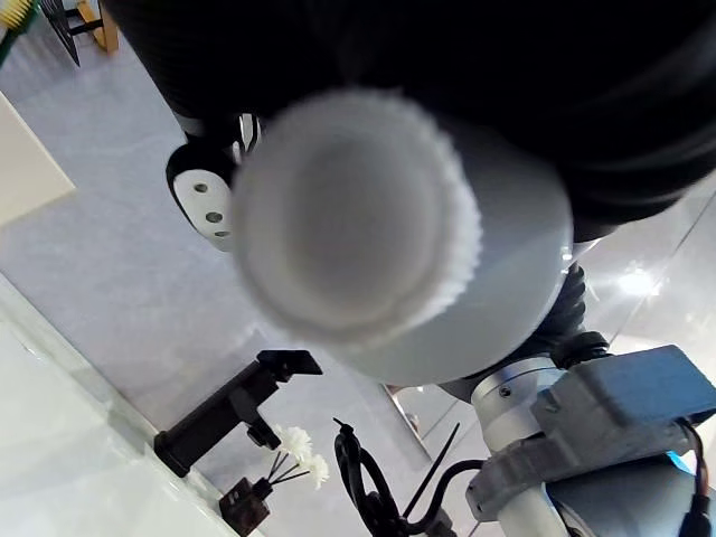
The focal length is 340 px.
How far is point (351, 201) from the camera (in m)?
0.060
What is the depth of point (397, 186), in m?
0.057
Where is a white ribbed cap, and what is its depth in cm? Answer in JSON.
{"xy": [356, 217], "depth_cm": 6.0}
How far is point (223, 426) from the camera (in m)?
0.388
